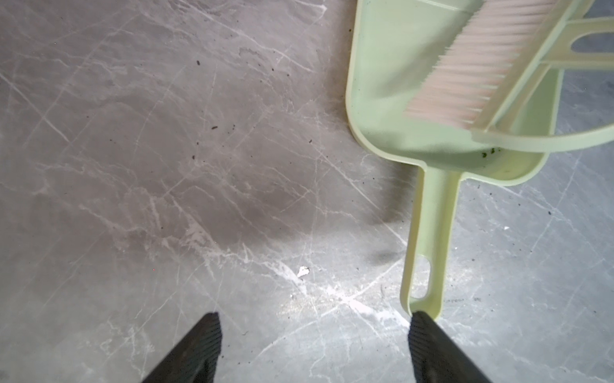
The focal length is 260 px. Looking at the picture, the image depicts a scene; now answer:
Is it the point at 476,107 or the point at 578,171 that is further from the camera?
the point at 578,171

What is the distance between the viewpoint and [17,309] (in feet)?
0.557

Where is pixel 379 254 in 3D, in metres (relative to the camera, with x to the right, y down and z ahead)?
(0.047, 0.037, 0.171)

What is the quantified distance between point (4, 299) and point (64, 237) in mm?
50

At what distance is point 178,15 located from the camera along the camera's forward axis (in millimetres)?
155

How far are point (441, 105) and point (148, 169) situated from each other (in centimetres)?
17.5

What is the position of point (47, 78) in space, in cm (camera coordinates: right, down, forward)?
(-15.1, -6.2, 15.7)

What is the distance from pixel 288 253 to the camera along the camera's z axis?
170 mm

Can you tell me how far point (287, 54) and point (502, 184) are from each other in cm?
14.3

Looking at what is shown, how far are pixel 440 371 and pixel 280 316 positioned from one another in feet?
0.384

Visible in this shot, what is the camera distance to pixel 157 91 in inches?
6.26

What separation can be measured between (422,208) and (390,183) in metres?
0.030

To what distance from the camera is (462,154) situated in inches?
6.55

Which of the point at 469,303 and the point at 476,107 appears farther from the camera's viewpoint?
the point at 469,303

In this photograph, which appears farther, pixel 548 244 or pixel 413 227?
pixel 548 244

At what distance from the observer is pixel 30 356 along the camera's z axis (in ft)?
0.567

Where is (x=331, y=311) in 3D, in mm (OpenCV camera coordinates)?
(16, 72, 174)

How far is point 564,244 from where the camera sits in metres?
0.174

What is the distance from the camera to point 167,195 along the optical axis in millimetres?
165

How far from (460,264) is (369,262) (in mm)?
61

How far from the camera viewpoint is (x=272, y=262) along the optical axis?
17.0 cm
